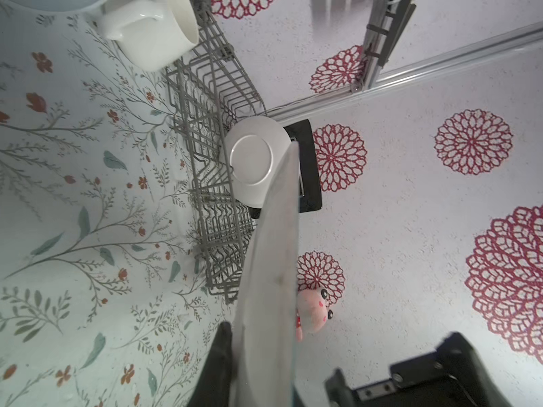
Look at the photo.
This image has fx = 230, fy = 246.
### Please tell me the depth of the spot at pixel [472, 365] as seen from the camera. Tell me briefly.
About 20.4cm.

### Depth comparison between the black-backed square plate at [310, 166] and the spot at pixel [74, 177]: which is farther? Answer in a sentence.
I think the black-backed square plate at [310, 166].

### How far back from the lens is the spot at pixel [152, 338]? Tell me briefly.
Estimated at 24.5cm.

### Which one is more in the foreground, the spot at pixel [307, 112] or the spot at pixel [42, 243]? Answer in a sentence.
The spot at pixel [42, 243] is closer.

